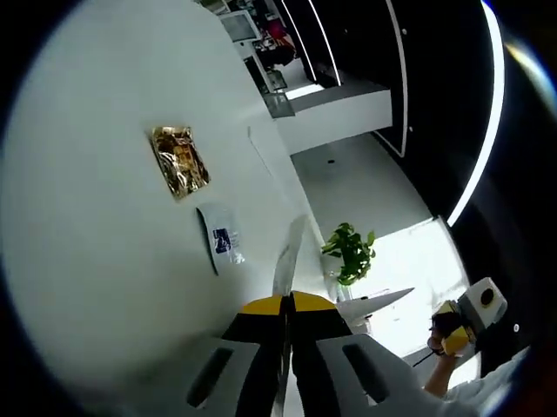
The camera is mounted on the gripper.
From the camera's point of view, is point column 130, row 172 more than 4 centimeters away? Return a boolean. True
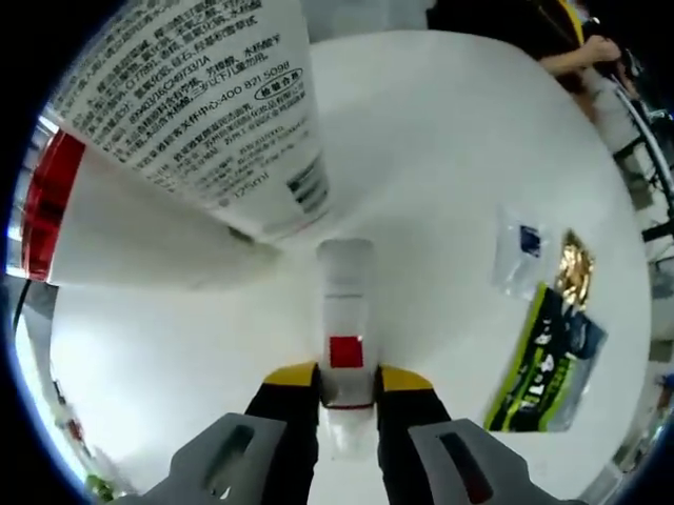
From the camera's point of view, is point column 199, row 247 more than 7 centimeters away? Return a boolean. True
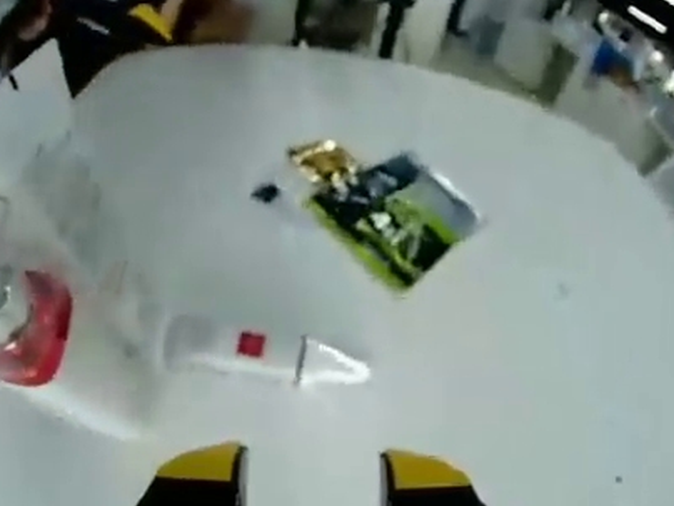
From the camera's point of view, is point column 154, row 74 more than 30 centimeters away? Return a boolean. True
